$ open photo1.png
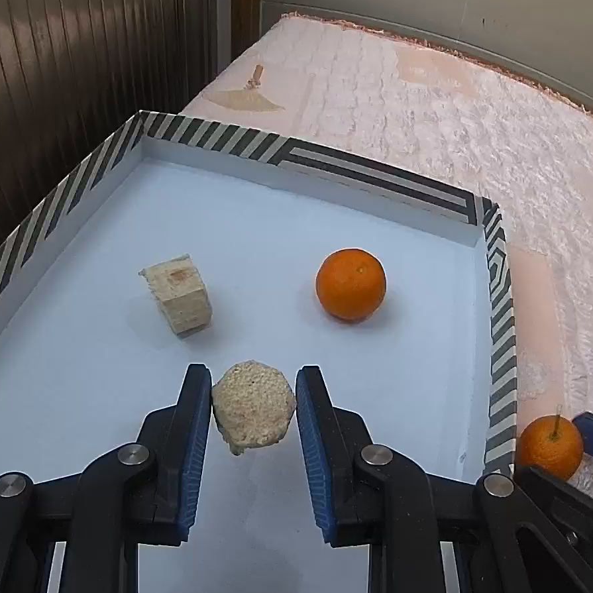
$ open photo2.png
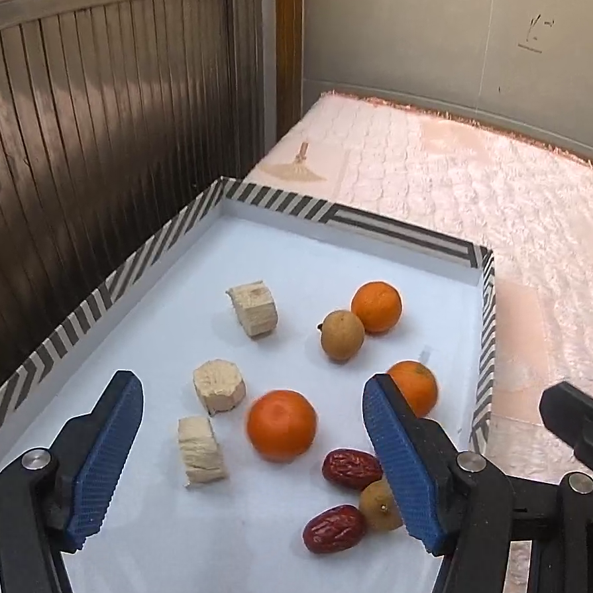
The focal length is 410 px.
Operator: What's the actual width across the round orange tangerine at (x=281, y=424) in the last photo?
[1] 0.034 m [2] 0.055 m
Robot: [1]
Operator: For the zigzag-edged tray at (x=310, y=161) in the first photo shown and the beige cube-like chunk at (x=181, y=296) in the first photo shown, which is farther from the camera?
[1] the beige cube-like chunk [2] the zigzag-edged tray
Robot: [2]
